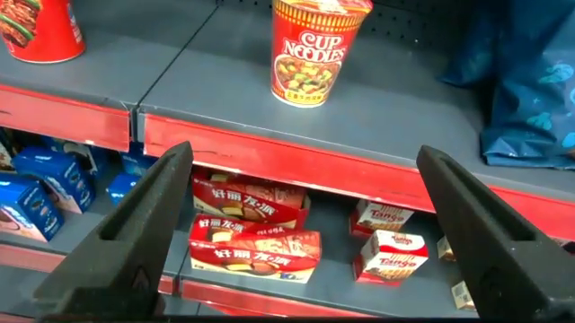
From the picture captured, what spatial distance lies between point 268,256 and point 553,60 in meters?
0.46

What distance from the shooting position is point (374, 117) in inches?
12.73

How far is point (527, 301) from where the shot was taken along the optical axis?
67 mm

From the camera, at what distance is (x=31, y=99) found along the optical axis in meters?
0.27

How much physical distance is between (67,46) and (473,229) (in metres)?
0.38

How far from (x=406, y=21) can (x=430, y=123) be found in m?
0.22

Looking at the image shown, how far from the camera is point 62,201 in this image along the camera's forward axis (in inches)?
22.28

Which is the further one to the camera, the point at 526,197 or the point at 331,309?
the point at 331,309

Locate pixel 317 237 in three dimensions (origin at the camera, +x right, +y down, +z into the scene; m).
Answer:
(0.057, 0.140, 0.537)

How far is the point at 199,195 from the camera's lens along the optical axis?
2.029 ft

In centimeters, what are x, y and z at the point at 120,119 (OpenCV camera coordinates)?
(-15.6, -3.9, 27.5)

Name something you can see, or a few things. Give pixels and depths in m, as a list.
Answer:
- cup noodles (320, 49): 0.260 m

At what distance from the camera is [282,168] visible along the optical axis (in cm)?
28.7

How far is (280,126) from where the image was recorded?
11.21 inches

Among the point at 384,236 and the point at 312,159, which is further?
the point at 384,236

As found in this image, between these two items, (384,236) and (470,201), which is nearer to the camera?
(470,201)

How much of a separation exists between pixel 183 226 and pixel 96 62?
38.4 centimetres

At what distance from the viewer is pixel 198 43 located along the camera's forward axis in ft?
1.23
